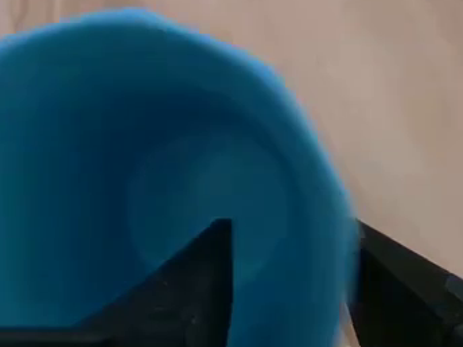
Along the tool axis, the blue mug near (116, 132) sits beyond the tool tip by 4 cm.
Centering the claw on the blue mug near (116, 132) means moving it 5 cm to the left and 2 cm up.
